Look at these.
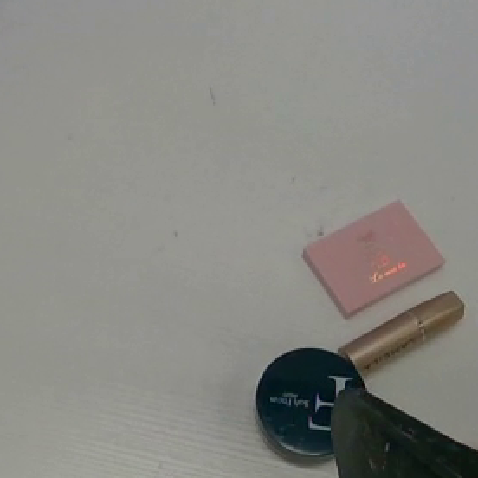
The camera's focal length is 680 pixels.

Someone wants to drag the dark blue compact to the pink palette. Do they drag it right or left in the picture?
right
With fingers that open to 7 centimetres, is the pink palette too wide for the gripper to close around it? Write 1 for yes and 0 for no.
0
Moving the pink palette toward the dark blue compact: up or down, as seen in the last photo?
down
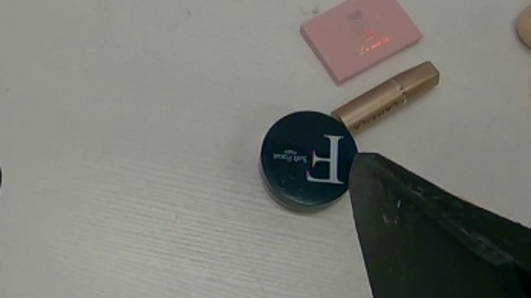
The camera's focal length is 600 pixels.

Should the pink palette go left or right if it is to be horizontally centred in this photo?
left
